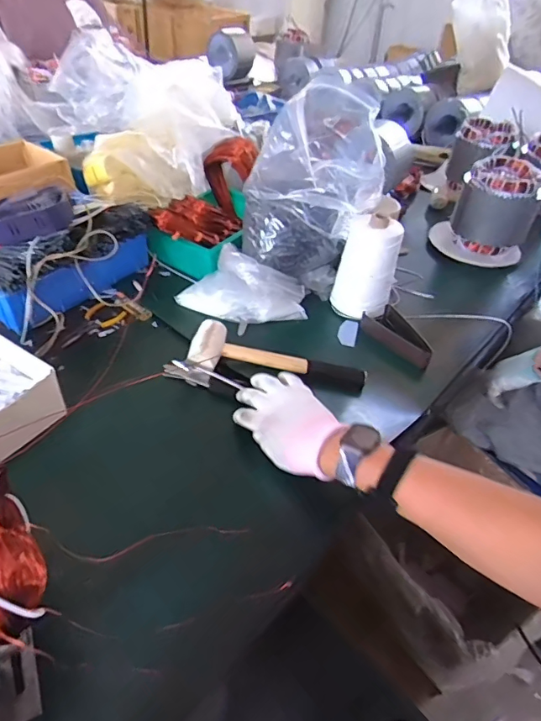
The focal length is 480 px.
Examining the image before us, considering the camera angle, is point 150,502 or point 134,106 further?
point 134,106

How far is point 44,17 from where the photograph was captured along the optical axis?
187.8 cm

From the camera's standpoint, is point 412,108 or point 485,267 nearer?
point 485,267

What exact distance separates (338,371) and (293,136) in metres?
0.377

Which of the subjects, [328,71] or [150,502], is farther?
[328,71]

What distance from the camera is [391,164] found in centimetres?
105.5

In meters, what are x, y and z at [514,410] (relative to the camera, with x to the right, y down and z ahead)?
(0.510, 0.104, 0.999)

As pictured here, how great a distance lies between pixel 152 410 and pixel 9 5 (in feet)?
6.538

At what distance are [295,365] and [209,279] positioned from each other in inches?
9.71

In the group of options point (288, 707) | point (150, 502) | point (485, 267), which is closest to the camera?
point (288, 707)

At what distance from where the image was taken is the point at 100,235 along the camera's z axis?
735 millimetres

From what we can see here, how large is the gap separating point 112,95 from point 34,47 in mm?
1342

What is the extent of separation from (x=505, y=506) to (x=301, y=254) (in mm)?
519

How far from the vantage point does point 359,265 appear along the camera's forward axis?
0.827m

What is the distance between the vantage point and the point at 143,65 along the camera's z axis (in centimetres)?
102.6

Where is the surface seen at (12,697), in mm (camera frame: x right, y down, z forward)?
(-209, 272, 387)

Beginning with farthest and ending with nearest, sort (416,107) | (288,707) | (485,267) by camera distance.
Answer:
(416,107)
(485,267)
(288,707)

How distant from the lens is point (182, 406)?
73.8cm

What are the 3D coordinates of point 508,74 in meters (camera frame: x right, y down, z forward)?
(0.801, -0.963, 1.611)

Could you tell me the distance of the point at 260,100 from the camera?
161.7 cm

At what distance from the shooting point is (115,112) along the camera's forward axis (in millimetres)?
1028

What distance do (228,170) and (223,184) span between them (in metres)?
0.065

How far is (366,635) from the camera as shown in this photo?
942mm
